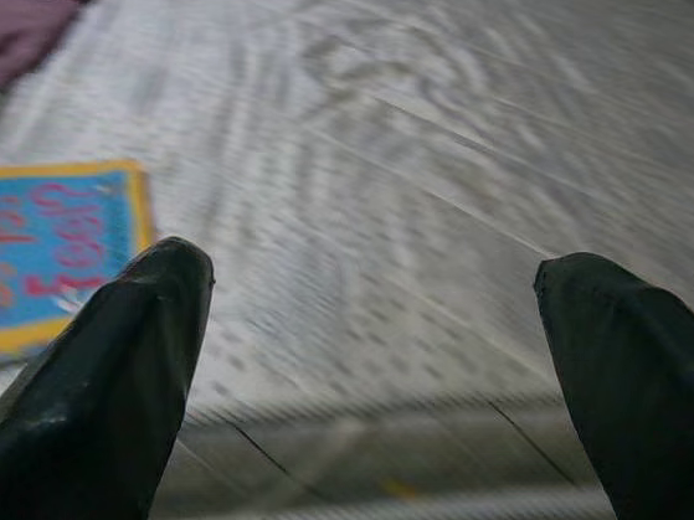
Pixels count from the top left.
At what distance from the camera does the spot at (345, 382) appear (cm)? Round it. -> Roughly 29cm
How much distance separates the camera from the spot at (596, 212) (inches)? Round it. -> Roughly 17in
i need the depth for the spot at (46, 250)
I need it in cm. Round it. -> Roughly 32cm
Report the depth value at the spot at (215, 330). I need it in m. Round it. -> Roughly 0.31m
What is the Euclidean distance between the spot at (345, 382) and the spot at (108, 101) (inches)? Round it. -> Roughly 14in
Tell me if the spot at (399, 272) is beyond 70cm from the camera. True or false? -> False
